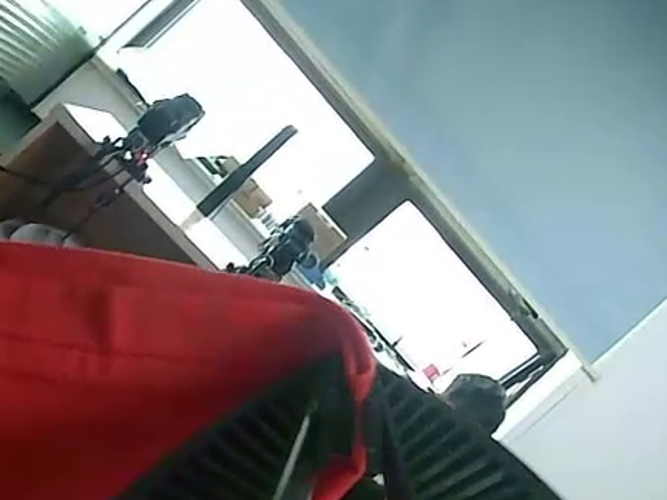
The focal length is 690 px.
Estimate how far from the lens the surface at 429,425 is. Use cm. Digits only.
11
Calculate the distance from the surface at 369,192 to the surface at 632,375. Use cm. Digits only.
125
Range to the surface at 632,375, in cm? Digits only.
262
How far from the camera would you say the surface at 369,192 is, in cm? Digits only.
268
